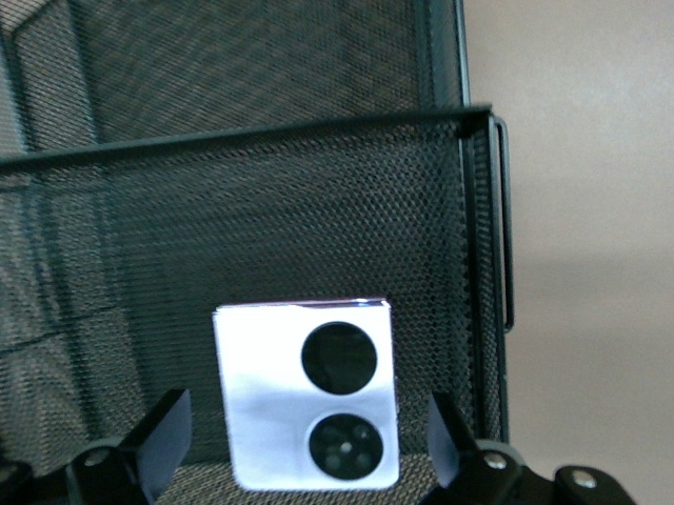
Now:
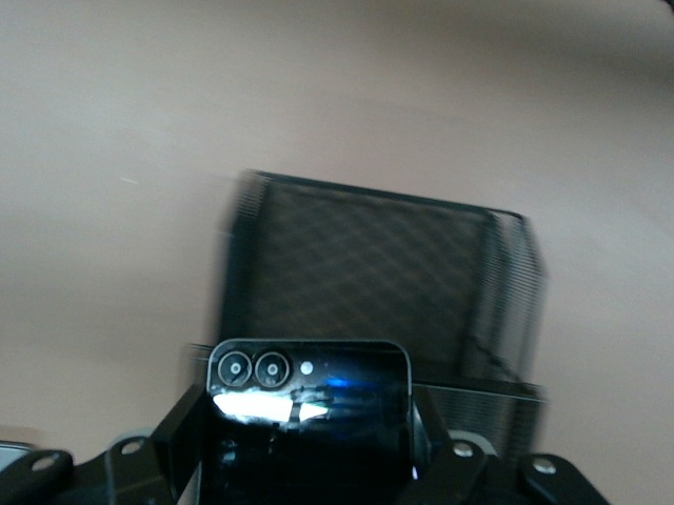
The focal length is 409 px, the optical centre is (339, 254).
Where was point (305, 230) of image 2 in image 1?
[149, 59]
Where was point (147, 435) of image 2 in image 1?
on the gripper
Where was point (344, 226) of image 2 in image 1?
[200, 37]
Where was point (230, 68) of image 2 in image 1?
out of view
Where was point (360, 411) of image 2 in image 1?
moved
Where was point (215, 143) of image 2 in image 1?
out of view
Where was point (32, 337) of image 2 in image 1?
out of view
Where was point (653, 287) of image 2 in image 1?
out of view
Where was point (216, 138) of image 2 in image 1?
out of view
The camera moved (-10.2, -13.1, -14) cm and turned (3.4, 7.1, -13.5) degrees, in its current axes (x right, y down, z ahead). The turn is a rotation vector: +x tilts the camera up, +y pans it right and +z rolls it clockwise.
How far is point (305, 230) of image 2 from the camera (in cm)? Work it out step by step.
Match in image 1: (149, 59)
Lens distortion: small
Corrected for the turn = (149, 59) rotated by (-3.4, -7.1, 13.5) degrees = (142, 32)
Shift in y = 32 − 230 = -198 px
Pixels from centre = 32 − 254 = -222 px
Depth = (focal length × move down − pixels from centre × move ahead) / shift = (409 × (-13.1) − (-222) × (-14)) / (-198) = (-5357.9 − 3108) / (-198) = -8465.9 / (-198) = 42.8 cm
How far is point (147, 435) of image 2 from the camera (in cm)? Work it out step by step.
Match in image 1: it moves with the camera, so can't triangulate
Depth by eye ≈ 11.8 cm
